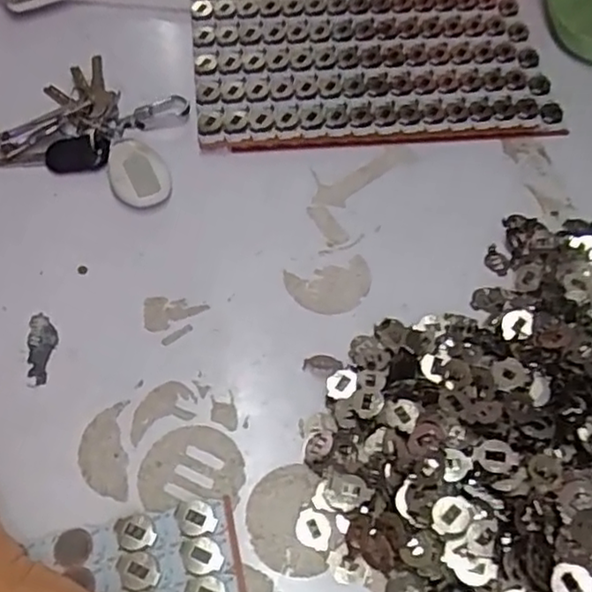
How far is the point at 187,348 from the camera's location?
0.39 meters

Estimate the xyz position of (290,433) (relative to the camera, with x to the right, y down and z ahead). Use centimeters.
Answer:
(-0.3, 7.5, 36.4)

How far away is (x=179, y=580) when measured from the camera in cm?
32.0

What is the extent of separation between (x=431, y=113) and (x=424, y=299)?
155 mm

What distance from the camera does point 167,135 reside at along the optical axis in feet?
1.56

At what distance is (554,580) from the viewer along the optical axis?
29.1cm

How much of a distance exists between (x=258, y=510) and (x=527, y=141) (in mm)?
321

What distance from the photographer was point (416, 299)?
40.8cm

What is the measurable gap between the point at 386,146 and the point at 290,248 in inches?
4.58

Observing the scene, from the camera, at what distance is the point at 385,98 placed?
1.593 feet

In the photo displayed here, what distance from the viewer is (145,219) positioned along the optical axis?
43.5 cm

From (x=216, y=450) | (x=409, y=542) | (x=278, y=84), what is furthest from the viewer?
(x=278, y=84)

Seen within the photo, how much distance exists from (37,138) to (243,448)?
0.26 m

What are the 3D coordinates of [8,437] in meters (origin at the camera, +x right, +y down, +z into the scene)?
(-0.153, 0.075, 0.357)

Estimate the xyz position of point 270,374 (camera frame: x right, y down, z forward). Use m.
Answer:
(-0.015, 0.045, 0.383)

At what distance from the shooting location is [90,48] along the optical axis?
551 mm

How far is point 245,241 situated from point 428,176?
0.14m

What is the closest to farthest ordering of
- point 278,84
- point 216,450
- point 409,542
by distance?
point 409,542 → point 216,450 → point 278,84

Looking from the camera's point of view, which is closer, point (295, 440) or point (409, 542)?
point (409, 542)

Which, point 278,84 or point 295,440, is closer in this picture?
point 295,440

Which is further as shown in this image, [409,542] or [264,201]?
[264,201]

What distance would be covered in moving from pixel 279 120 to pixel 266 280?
132 mm

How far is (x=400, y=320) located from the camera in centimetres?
40.2
